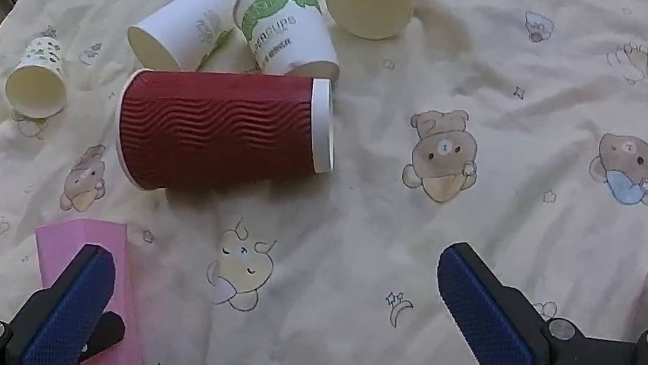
Would the dark red ribbed cup sit on the left once the photo is rotated through 180 degrees?
[1] no
[2] yes
Answer:
[1] no
Splitting the photo down the middle, which half would be safe to throw away if the dark red ribbed cup is needed, left or right?
[1] right
[2] left
Answer:
[1] right
